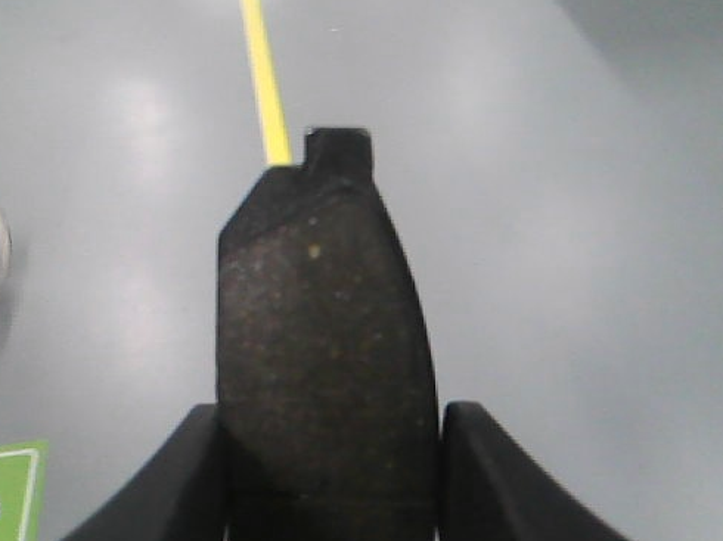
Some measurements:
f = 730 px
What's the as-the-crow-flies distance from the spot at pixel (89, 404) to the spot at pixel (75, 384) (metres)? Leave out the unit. 0.06
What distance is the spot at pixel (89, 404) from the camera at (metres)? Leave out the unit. 1.24
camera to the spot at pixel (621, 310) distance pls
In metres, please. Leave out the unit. 1.41
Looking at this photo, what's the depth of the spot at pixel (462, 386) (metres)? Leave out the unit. 1.28
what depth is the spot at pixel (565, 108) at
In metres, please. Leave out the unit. 1.92
